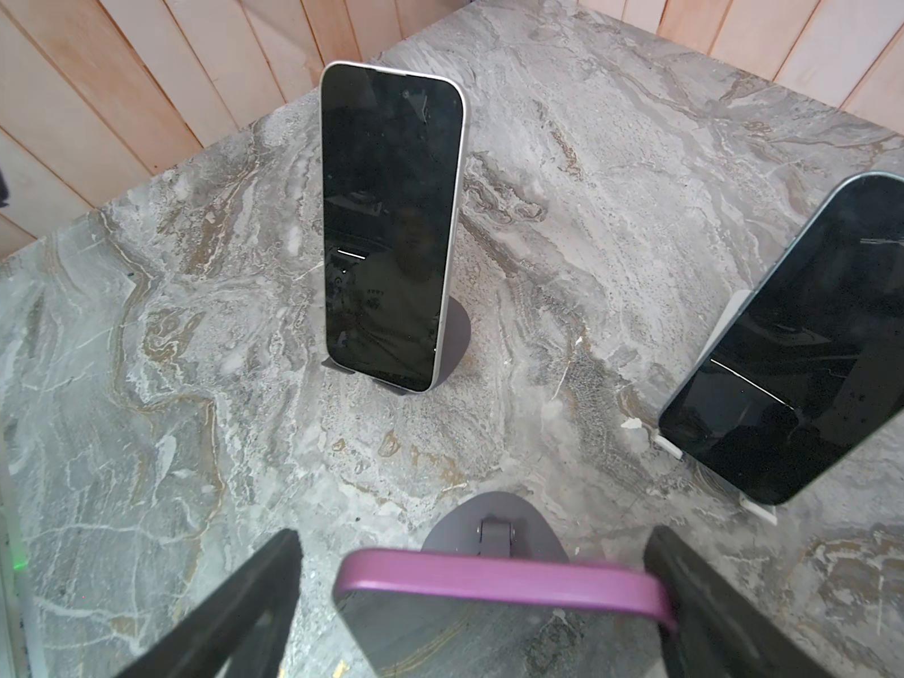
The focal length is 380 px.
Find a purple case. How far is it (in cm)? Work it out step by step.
Position in the image: (502, 581)
Endpoints: (341, 566), (668, 600)
Apparent size = √((668 - 341)² + (600 - 566)²) = 329 px
True size ≈ 6.5 cm
Depth = focal length × true size / apparent size = 380 × 6.5 / 329 = 7.5 cm
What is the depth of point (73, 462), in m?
0.26
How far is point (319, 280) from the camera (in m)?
0.32
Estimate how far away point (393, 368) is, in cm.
21.7
